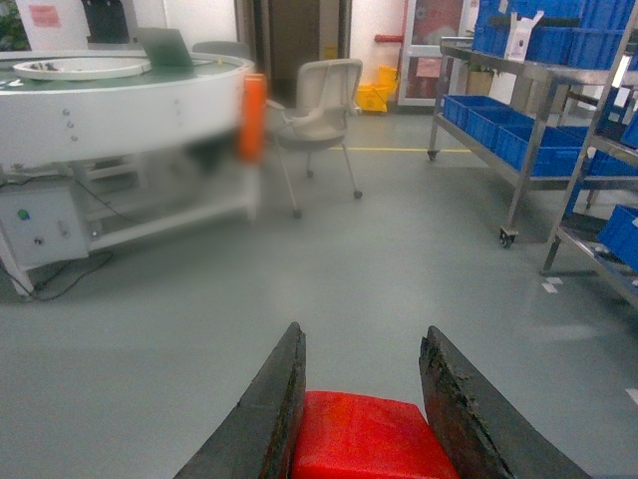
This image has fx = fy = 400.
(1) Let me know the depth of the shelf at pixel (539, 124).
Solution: Approx. 1.85 meters
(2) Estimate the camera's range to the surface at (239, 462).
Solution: Approx. 0.06 meters
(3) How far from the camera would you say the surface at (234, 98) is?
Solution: Approx. 1.87 meters
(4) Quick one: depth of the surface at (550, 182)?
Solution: Approx. 2.01 meters
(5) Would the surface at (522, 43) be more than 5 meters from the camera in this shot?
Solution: No
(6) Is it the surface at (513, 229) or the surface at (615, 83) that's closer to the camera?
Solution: The surface at (615, 83)
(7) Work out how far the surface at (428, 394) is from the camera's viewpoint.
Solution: Approx. 0.09 meters
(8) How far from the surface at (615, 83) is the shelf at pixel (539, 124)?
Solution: Approx. 0.36 meters
